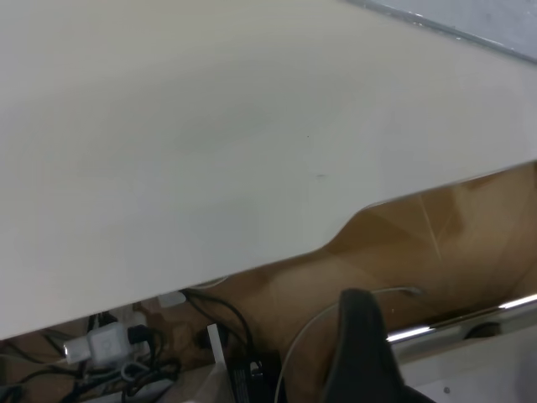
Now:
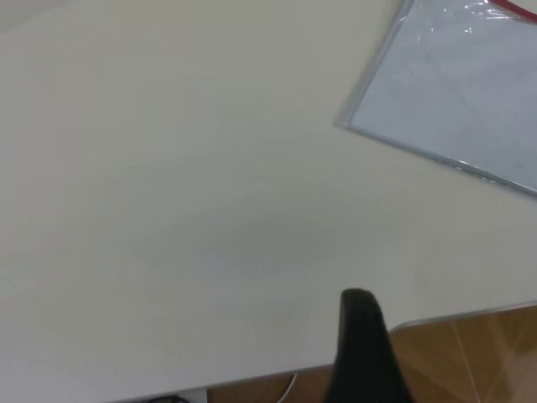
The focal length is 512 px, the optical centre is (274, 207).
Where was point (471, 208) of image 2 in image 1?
[435, 72]
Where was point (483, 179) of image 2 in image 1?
[448, 35]
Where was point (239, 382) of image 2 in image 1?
[204, 284]
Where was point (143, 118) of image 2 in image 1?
out of view
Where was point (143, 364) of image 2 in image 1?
[100, 280]
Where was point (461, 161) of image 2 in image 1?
[422, 16]
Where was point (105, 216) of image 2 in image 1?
[23, 121]
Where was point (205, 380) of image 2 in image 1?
[169, 288]
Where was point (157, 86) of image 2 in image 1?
out of view
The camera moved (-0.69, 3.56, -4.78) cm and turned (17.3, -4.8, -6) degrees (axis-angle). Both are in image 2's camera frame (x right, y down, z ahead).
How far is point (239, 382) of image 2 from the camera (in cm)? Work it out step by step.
In image 1: (204, 284)
Lens distortion: small
Corrected for the turn = (204, 284) rotated by (-17.3, 4.8, 6) degrees = (226, 447)
Shift in y = 447 − 382 = 65 px
Pixels from centre = 447 − 207 = 240 px
Depth = (focal length × move down − pixels from centre × move ahead) / shift = (512 × 3.56 − 240 × (-4.78)) / 65 = (1822.72 − (-1147.2)) / 65 = 2969.92 / 65 = 45.7 cm
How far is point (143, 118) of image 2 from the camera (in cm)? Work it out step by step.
In image 1: out of view, so can't triangulate
Estimated depth ≈ 56.0 cm
